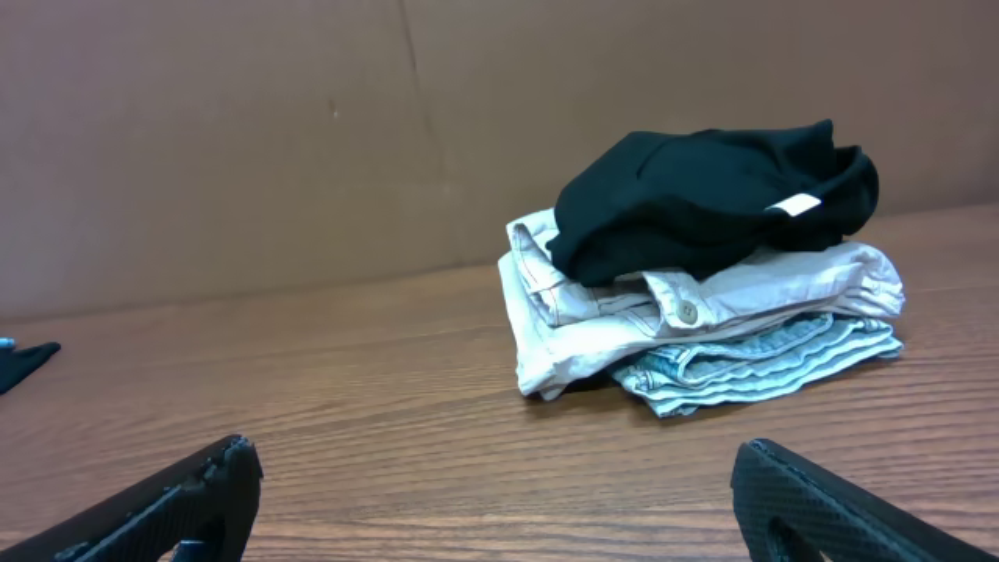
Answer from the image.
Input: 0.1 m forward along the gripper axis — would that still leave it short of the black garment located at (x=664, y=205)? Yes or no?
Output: yes
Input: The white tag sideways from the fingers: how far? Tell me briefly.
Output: Around 0.196 m right.
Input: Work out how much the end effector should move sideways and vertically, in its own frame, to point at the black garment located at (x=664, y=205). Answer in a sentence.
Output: Shift 0.108 m right and 0.022 m down.
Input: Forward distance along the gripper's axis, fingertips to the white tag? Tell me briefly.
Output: 0.248 m more.
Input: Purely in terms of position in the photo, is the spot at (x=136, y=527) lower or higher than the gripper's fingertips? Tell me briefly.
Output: In the photo, the spot at (x=136, y=527) appears lower than the gripper's fingertips.
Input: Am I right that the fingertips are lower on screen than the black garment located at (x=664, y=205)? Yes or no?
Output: Yes.
